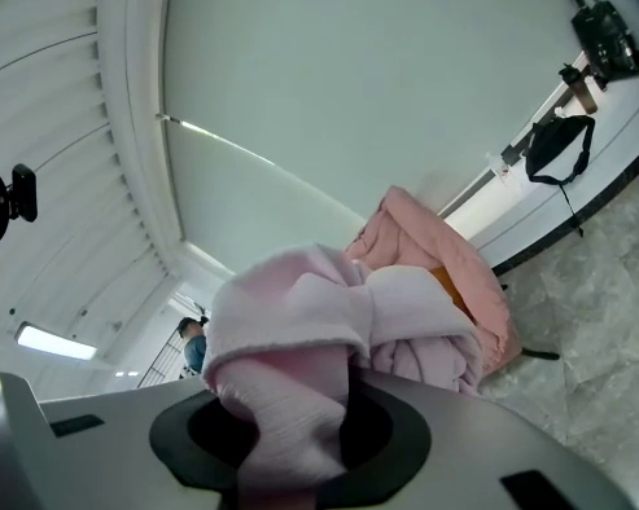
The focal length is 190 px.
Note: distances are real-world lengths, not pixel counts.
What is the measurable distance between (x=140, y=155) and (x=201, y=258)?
62.11 inches

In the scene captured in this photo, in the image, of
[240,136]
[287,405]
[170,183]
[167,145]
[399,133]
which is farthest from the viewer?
[170,183]

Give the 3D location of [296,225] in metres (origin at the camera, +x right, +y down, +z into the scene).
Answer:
(-0.186, -0.236, 1.555)

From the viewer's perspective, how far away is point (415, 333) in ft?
0.313

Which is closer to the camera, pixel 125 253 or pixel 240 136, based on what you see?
pixel 240 136

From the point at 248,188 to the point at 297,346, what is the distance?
156.9 centimetres

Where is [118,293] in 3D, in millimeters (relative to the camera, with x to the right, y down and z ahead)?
(-2662, 488, 1805)

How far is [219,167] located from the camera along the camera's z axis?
1359mm

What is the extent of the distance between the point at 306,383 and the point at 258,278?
0.166ft

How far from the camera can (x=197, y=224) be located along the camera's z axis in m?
2.029

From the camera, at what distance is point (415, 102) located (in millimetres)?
741

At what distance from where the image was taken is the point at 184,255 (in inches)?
92.96

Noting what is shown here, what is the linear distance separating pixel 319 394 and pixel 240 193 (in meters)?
1.667

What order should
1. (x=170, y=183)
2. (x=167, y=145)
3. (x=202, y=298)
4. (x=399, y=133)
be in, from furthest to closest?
1. (x=202, y=298)
2. (x=170, y=183)
3. (x=167, y=145)
4. (x=399, y=133)

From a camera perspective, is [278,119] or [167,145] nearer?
[278,119]

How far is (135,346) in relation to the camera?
212.2 centimetres

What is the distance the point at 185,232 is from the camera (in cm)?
224.6

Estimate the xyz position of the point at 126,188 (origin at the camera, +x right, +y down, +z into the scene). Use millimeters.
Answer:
(-1925, -713, 1389)

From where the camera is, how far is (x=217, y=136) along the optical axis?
1158 millimetres

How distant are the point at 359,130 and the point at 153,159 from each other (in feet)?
5.626

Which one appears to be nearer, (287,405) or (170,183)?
(287,405)

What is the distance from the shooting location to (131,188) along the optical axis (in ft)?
4.683

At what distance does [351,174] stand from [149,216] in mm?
2206
